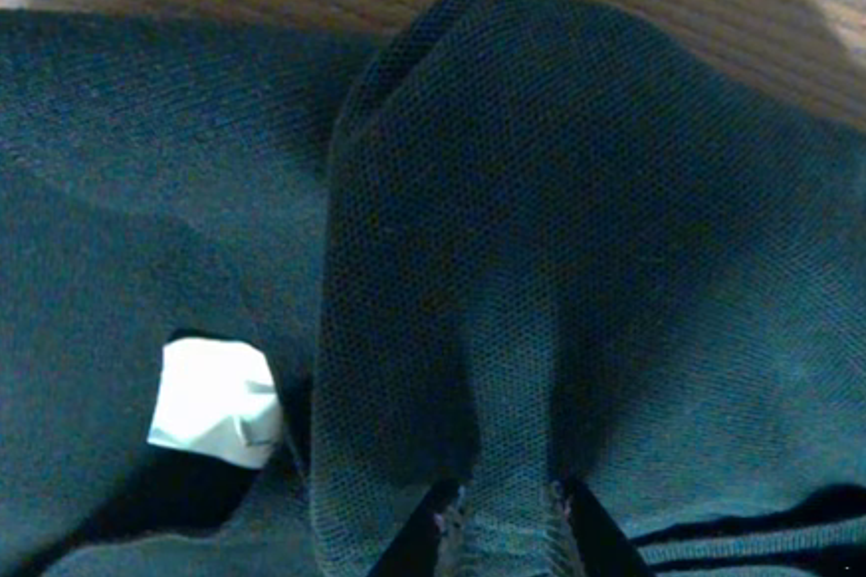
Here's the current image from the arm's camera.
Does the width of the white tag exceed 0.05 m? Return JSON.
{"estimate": false}
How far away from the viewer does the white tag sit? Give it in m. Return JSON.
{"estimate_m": 0.143}
